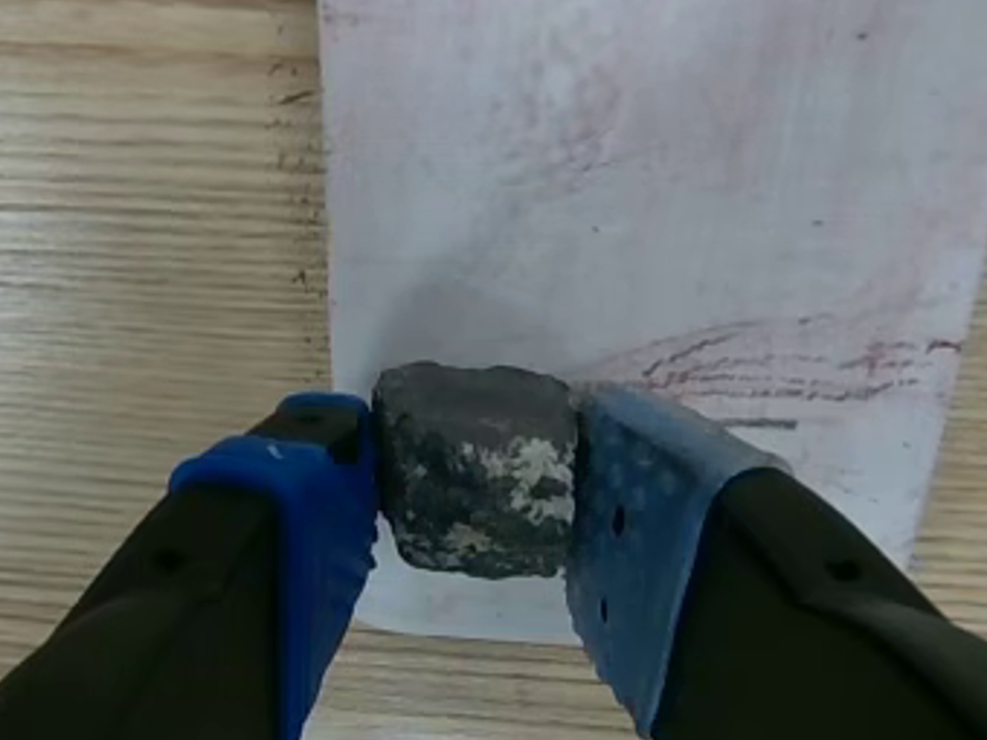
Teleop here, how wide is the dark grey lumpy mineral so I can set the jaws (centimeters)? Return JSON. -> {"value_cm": 2.2}
